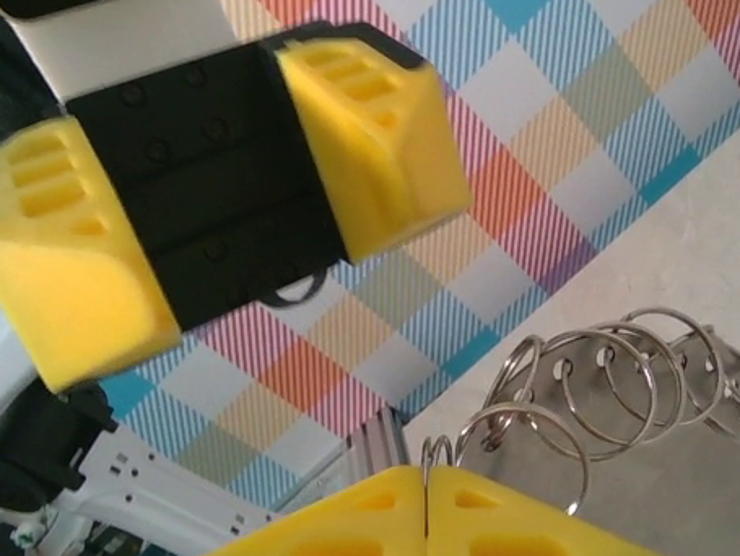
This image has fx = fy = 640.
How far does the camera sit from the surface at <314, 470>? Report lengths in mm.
About 909 millimetres from the camera.

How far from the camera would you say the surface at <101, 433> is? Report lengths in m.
0.498 metres, roughly.

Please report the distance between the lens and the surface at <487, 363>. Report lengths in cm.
The depth is 78.1 centimetres.

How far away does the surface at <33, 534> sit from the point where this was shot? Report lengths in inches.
It's about 52.4 inches away.

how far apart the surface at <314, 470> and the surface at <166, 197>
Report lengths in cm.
Best guess: 79.3 centimetres.

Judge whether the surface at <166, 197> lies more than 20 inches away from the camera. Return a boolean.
false

